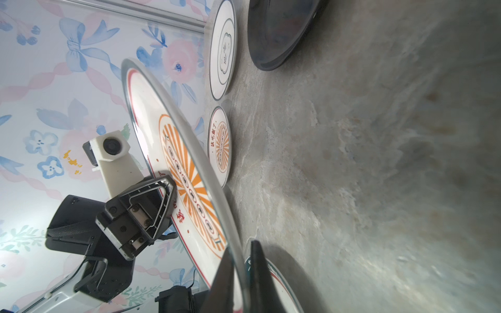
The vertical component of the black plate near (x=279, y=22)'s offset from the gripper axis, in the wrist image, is 12.9 cm up.
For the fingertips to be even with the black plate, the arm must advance 19.4 cm.
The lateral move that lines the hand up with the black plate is 4.6 cm right.
